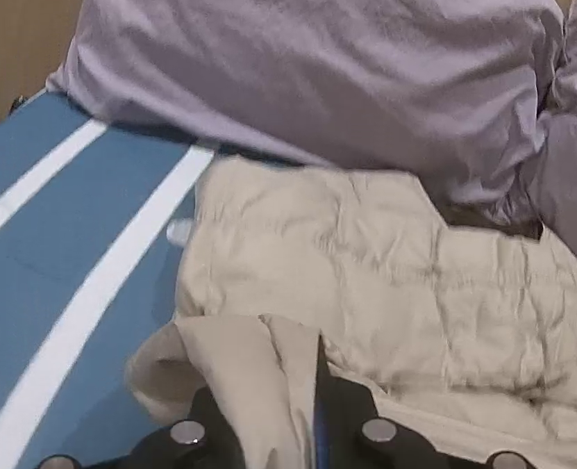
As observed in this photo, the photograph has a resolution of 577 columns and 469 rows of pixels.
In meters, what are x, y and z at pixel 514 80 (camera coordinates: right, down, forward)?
(0.281, -0.193, 0.454)

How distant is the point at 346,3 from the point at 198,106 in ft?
0.651

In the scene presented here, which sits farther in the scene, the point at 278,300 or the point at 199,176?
the point at 199,176

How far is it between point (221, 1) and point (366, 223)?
0.901 ft

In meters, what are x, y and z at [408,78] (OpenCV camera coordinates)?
(0.127, -0.165, 0.417)

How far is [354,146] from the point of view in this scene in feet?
1.547

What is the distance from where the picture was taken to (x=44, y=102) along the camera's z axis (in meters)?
0.460

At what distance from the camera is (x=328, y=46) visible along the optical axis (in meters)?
0.411

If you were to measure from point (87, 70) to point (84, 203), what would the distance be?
0.609ft

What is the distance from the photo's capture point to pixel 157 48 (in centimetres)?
42.3

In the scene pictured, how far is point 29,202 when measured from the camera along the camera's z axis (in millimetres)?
341

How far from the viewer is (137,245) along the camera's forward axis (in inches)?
13.54

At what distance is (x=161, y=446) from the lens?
0.235 feet

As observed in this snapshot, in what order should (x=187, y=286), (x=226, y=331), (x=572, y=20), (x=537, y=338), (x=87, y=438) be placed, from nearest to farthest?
(x=226, y=331) → (x=87, y=438) → (x=187, y=286) → (x=537, y=338) → (x=572, y=20)

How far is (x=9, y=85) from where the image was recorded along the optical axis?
2.246ft

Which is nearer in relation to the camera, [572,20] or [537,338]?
[537,338]

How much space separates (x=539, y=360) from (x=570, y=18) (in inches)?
17.29

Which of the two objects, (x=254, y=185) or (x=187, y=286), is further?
(x=254, y=185)

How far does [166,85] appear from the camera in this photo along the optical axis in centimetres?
44.7

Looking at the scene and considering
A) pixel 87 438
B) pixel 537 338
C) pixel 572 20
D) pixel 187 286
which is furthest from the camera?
pixel 572 20

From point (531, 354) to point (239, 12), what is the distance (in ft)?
1.391

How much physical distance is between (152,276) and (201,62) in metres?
0.240

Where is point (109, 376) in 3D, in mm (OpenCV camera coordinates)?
(-120, 94, 257)
